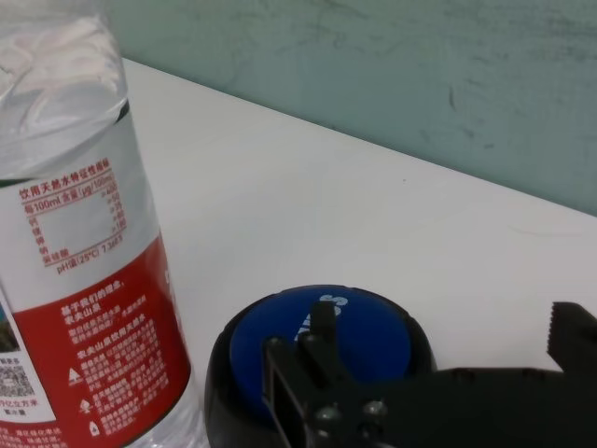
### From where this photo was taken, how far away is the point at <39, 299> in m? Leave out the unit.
0.131

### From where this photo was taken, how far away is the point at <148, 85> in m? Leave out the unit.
0.632

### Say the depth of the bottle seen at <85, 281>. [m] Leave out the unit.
0.136

